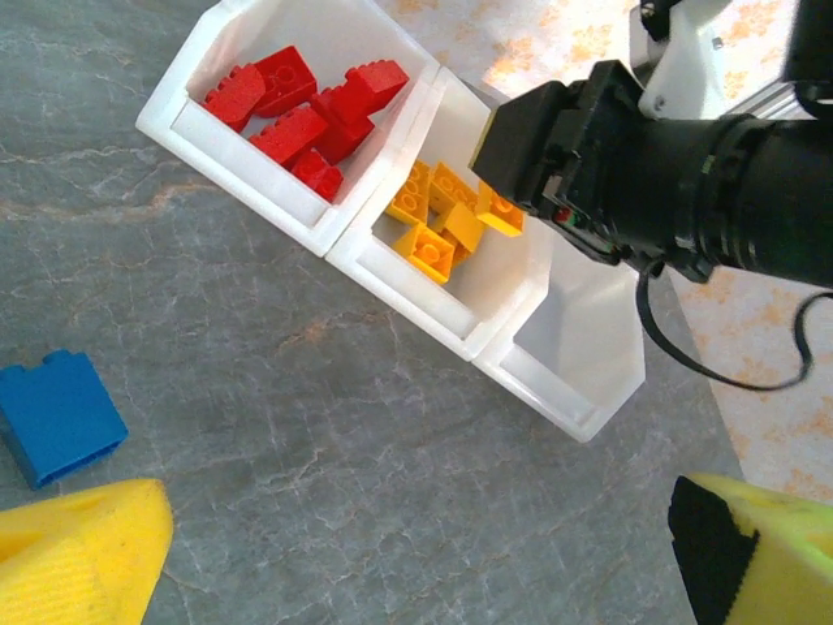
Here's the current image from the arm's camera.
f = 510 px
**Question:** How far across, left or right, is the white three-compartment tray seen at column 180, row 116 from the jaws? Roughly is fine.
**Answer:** Left by 12cm

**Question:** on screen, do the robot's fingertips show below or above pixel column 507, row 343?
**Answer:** Below

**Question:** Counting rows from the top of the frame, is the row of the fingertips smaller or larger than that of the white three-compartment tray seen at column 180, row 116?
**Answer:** Larger

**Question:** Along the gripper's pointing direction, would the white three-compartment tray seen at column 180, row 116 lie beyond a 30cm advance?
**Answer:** No

